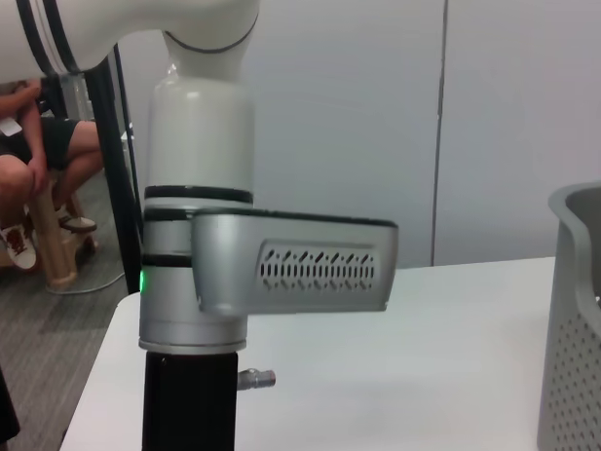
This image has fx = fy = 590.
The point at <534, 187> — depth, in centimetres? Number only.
72.8

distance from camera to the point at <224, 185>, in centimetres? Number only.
30.9

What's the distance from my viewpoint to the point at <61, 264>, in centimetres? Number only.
210.5

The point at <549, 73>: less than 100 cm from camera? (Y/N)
Y

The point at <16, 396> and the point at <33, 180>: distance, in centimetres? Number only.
68.8

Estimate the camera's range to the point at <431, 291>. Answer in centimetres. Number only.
62.7

